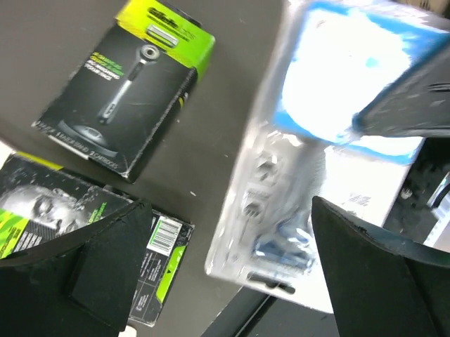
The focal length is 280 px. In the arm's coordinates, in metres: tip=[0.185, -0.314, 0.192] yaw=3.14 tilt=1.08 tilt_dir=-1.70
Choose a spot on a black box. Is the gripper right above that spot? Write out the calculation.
Black box: pixel (110, 116)
Spot straight below the gripper: (199, 214)
Error right in the image ≈ -0.094 m
Error up in the image ≈ 0.093 m
Image right, in the arm's axes = (cos(yaw), sin(yaw)) = (cos(3.14), sin(3.14)) = (-1.000, 0.002)
Image up, in the arm's axes = (-sin(yaw), cos(yaw)) = (-0.002, -1.000)
Move = error right * image right + error up * image up = -0.094 * (-1.000, 0.002) + 0.093 * (-0.002, -1.000) = (0.094, -0.093) m
Target = tip + move = (0.185, -0.314) + (0.094, -0.093) = (0.279, -0.407) m
Distance to move = sqrt(0.094^2 + (-0.093)^2) = 0.132 m
Lined up (within 0.02 m)? 0.132 >= 0.02, so no
